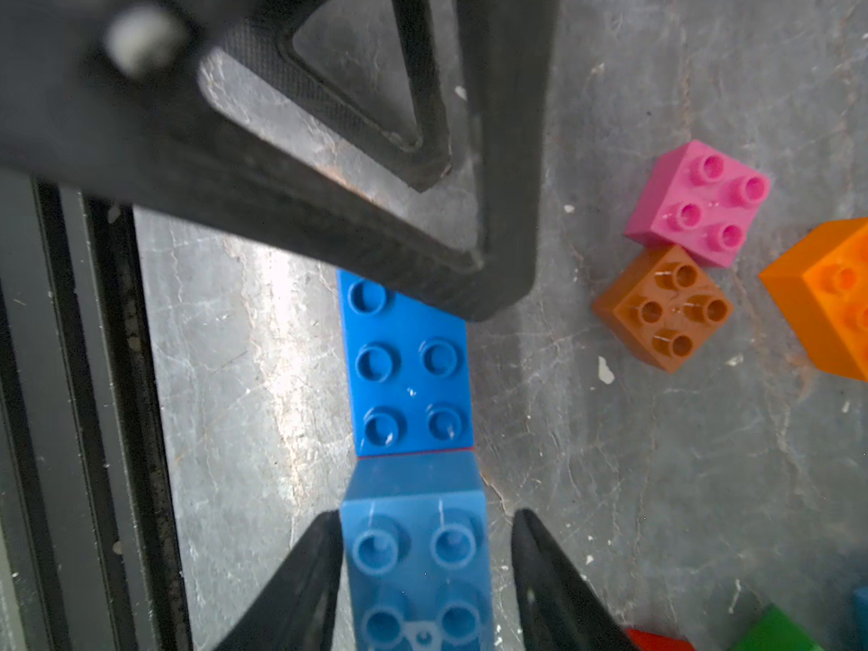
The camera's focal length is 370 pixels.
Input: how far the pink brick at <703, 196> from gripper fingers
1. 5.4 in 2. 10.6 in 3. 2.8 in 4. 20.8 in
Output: 1
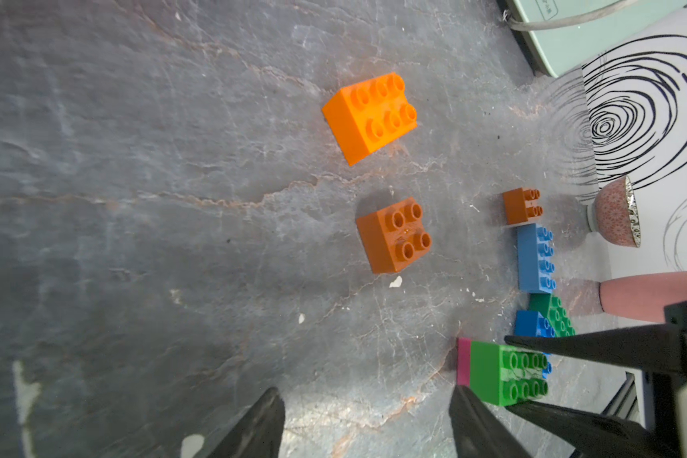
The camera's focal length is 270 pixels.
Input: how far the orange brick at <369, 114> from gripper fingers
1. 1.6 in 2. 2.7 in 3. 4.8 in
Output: 3
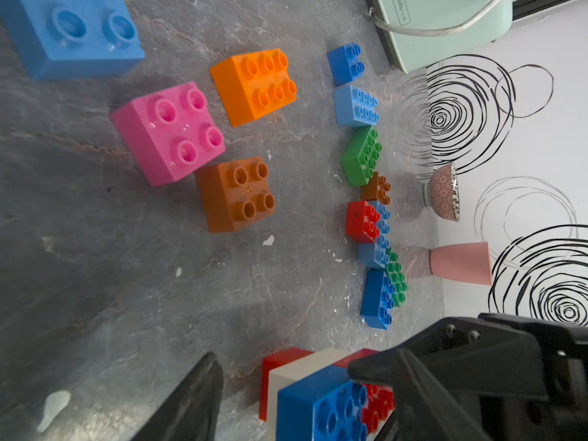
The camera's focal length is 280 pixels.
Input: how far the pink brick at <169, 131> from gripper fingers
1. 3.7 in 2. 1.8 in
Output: 1
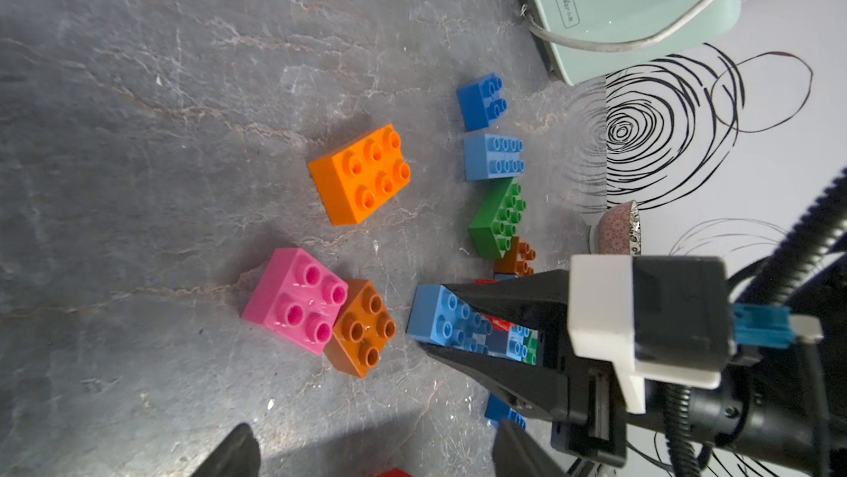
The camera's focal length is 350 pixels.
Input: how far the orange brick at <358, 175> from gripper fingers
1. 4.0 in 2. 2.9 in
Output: 1
